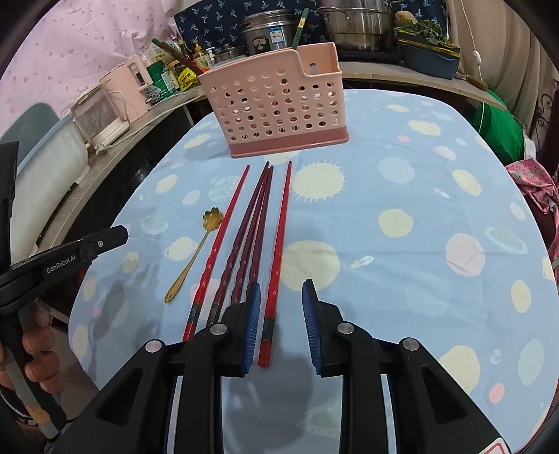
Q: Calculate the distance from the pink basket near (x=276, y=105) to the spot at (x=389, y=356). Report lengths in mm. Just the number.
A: 285
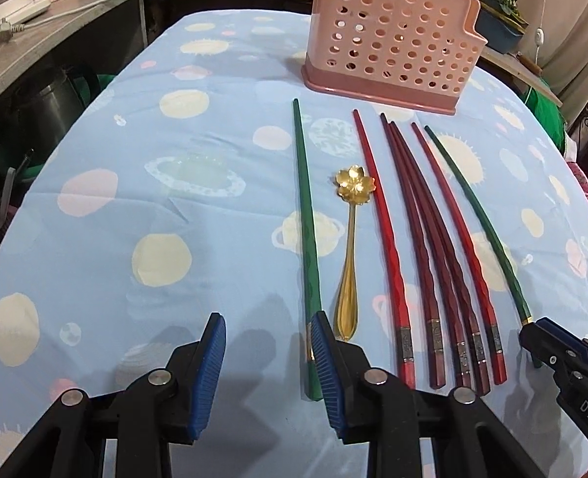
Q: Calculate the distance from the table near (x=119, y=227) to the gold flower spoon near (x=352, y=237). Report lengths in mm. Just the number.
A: 146
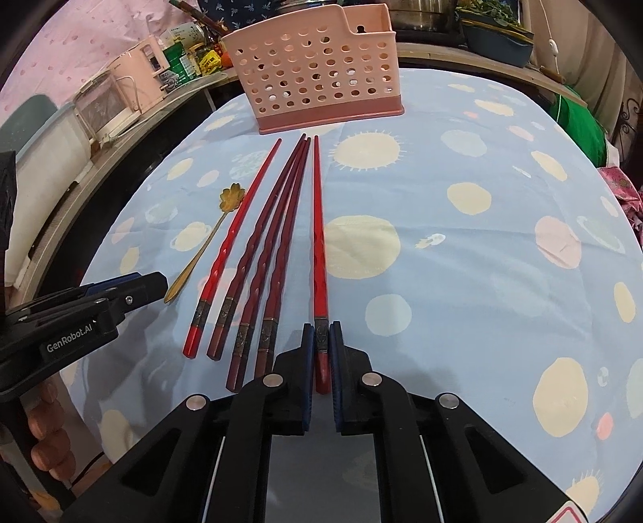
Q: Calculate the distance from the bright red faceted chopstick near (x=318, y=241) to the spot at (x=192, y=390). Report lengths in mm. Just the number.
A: 124
